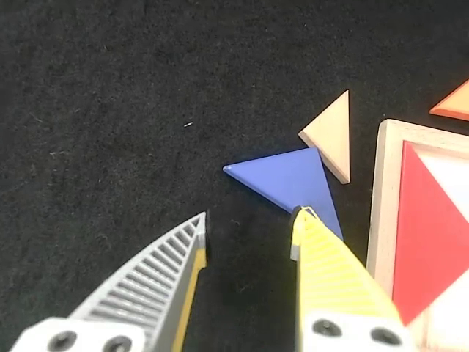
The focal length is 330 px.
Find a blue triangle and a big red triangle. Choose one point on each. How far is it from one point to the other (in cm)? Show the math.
Blue triangle: pixel (290, 179), depth: about 16.0 cm
Big red triangle: pixel (432, 241), depth: about 16.5 cm
Gap across the image: about 7.7 cm
Depth gap = 16.5 - 16.0 = 0.5 cm
Distance = sqrt(gap across the image^2 + depth gap^2) = sqrt(7.7^2 + 0.5^2) = 7.7 cm
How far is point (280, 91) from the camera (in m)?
0.18
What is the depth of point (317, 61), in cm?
18.3
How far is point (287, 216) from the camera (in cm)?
16.4
